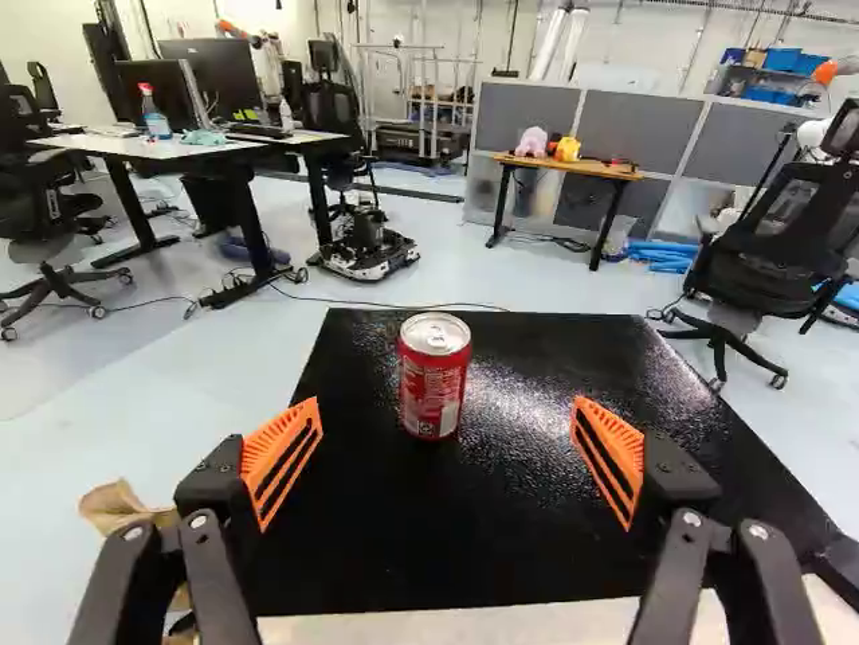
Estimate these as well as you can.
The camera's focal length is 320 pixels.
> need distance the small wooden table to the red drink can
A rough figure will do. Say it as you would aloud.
two hundred fifty-two centimetres
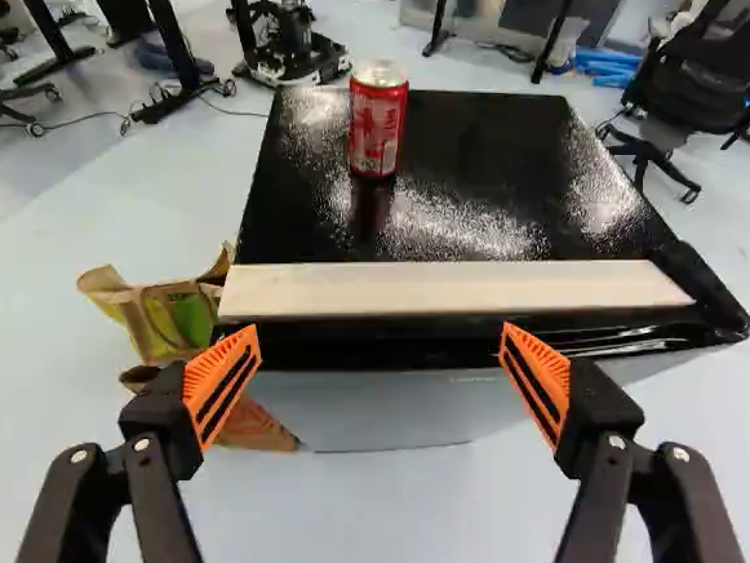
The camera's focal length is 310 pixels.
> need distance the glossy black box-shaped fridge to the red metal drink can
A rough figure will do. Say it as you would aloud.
eighteen centimetres
